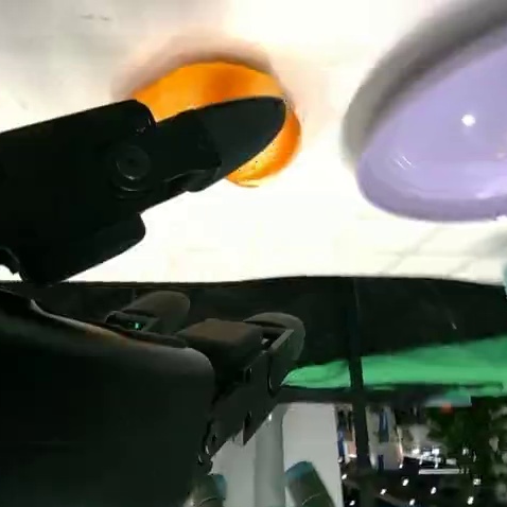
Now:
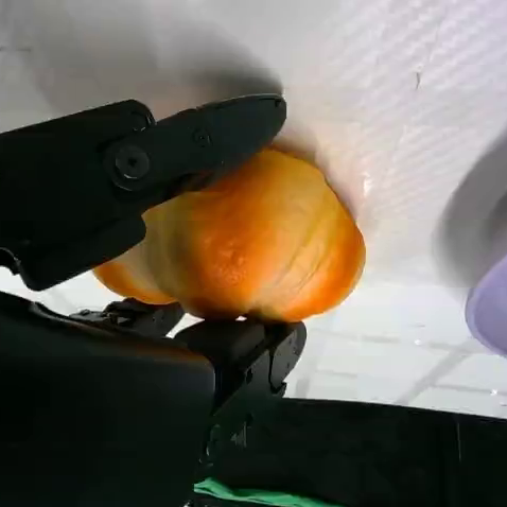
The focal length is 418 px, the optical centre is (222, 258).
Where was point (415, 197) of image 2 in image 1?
[331, 96]
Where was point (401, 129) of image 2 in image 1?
[326, 52]
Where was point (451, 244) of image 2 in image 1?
[351, 128]
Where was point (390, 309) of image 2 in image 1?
[312, 182]
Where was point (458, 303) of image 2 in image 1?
[355, 174]
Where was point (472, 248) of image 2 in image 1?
[363, 131]
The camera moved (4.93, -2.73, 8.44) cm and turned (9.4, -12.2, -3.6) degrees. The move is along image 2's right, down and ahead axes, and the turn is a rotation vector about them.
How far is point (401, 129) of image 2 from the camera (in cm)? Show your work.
Same point in image 1: (326, 52)
Lens distortion: small
Corrected for the turn = (326, 52) rotated by (-9.4, 12.2, 3.6) degrees = (428, 129)
Parallax in x = 428 − 401 = 27 px
Pixels from centre = 428 − 222 = 206 px
Depth = (focal length × move right − pixels from centre × move ahead) / parallax = (418 × 4.93 − 206 × 8.44) / 27 = (2060.74 − 1738.64) / 27 = 322.1 / 27 = 11.9 cm
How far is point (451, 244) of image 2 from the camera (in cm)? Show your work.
Same point in image 1: (351, 128)
Lens distortion: small
Corrected for the turn = (351, 128) rotated by (-9.4, 12.2, 3.6) degrees = (457, 203)
Parallax in y = 203 − 244 = -41 px
Pixels from centre = 203 − 258 = -55 px
Depth = (focal length × move down − pixels from centre × move ahead) / parallax = (418 × (-2.73) − (-55) × 8.44) / (-41) = (-1141.14 − (-464.2)) / (-41) = -676.94 / (-41) = 16.5 cm
